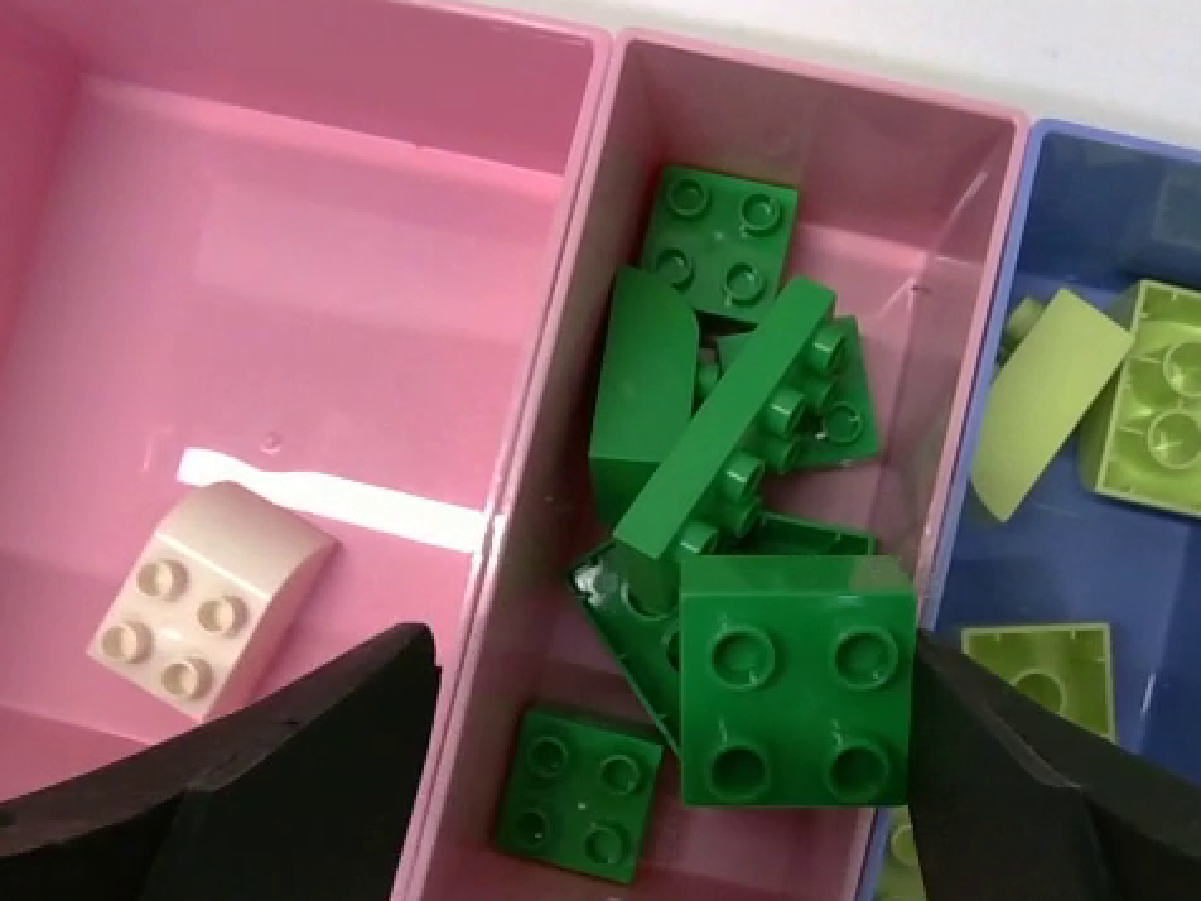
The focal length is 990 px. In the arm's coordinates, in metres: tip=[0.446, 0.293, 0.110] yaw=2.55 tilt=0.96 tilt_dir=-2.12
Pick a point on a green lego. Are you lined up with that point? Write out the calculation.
Green lego: at (579, 798)
Spot straight below the gripper: (659, 652)
Gap right in the picture ~ -0.025 m
Gap up in the picture ~ -0.035 m
Picture right, in the arm's axes = (cos(yaw), sin(yaw)) = (cos(2.55), sin(2.55)) = (-0.830, 0.558)
Picture up, in the arm's axes = (-sin(yaw), cos(yaw)) = (-0.558, -0.830)
Move = gap right * picture right + gap up * picture up = -0.025 * (-0.830, 0.558) + (-0.035) * (-0.558, -0.830) = (0.040, 0.015) m
Target = tip + move = (0.446, 0.293) + (0.040, 0.015) = (0.486, 0.308) m
Length of the move = sqrt(0.040**2 + 0.015**2) = 0.043 m
Lined up (within 0.02 m)? 0.043 >= 0.02, so no
